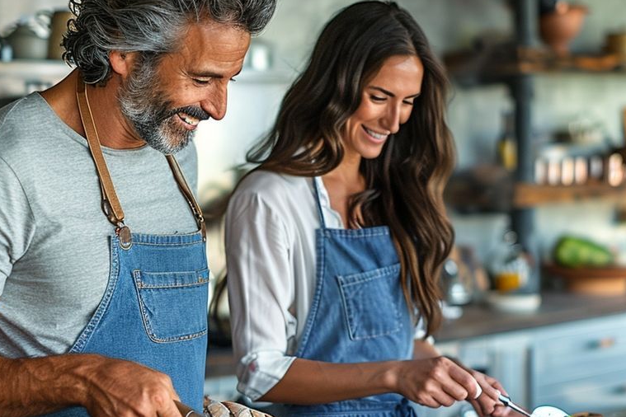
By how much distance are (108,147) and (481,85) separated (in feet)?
10.5

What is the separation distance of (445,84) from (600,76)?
10.9 ft

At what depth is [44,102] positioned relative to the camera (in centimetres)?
218

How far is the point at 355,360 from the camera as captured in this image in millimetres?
2678

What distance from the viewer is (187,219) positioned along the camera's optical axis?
7.85ft

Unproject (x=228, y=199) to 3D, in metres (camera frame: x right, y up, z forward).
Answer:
(-0.22, 0.02, 2.87)

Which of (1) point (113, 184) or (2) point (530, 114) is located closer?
(1) point (113, 184)

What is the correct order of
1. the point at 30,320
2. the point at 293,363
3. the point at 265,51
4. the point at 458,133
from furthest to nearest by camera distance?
the point at 458,133
the point at 265,51
the point at 293,363
the point at 30,320

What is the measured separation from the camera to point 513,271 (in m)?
4.89

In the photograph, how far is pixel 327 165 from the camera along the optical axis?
270cm

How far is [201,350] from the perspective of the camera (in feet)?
7.72

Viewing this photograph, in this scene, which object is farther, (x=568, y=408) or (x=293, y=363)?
(x=568, y=408)

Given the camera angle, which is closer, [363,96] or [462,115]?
[363,96]

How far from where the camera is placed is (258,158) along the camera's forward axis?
2.92 m

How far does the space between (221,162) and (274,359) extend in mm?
2065

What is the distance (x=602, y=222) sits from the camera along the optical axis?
19.7 feet

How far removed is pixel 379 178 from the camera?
290cm

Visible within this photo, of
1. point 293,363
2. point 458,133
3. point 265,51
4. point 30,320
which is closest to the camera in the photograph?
point 30,320

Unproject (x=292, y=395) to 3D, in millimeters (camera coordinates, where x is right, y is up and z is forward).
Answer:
(-47, -426, 2533)

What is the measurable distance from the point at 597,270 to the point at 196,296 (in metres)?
3.33

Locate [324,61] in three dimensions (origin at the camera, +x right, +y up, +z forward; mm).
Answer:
(28, 356, 2718)

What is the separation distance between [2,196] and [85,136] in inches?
9.9

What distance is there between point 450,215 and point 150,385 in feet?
11.7
